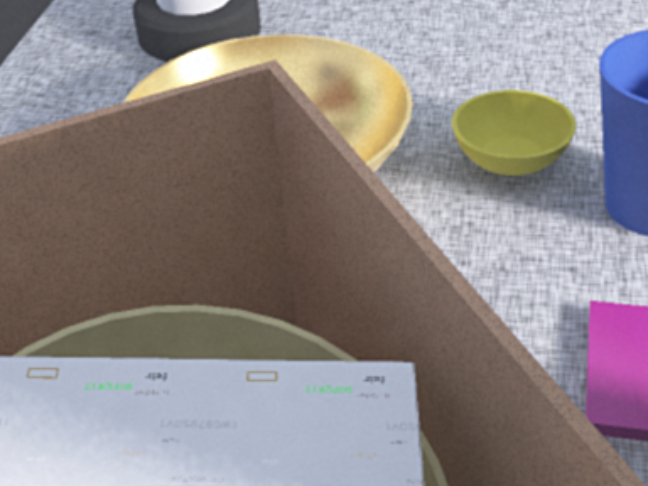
the box at pixel (x=100, y=458) depth value: 12 inches
the surface at (x=301, y=220) distance from lens: 20 inches
the bowl at pixel (x=513, y=130) depth from viewpoint: 28 inches
